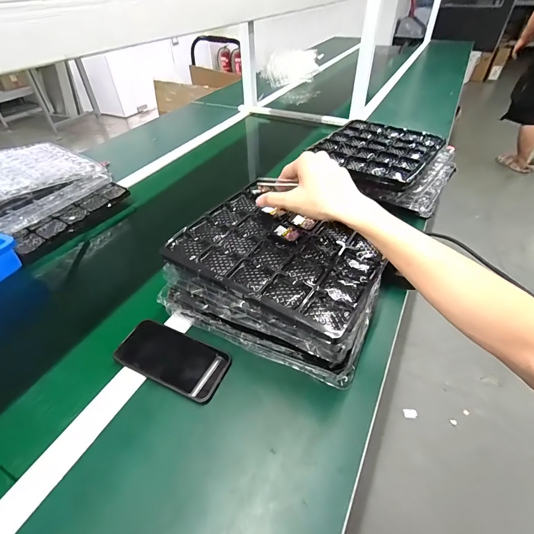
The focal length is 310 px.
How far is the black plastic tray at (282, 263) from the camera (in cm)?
45.8
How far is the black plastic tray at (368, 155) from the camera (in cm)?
75.6
